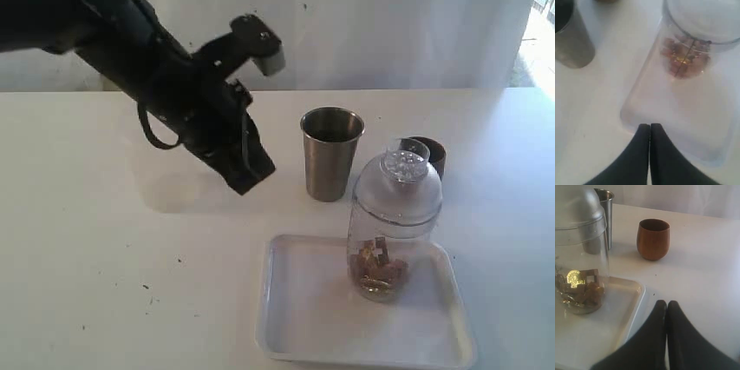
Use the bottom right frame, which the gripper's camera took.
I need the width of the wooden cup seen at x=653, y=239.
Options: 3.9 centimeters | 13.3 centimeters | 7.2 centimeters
7.2 centimeters
